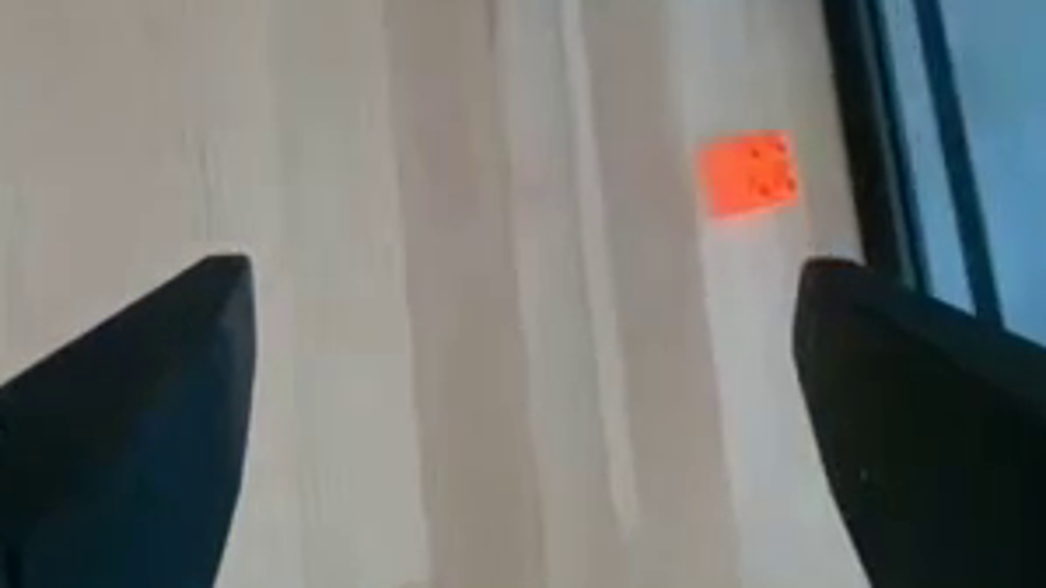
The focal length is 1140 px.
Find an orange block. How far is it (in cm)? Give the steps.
Location: (750, 183)
Endpoints: (701, 175), (795, 175)
Span in the image = 795 - 701 = 94 px
Real span ~ 4.0 cm
Distance = focal length * real span / span in the image = 1140 * 4.0 / 94 = 48.5 cm
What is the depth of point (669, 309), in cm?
47.3
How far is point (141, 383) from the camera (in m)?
0.081
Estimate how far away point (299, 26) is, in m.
0.419
